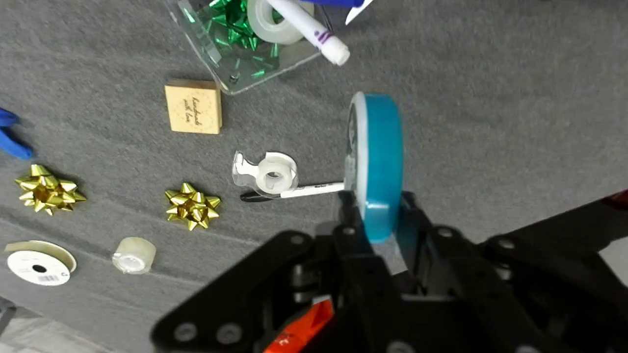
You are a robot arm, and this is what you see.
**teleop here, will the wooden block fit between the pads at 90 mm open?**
yes

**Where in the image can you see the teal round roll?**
column 385, row 147

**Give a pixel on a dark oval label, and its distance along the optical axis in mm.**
dark oval label not visible

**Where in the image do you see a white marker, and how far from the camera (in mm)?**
column 314, row 190, 464 mm

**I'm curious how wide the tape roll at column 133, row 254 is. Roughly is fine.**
54 mm

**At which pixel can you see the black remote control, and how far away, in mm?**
black remote control not found

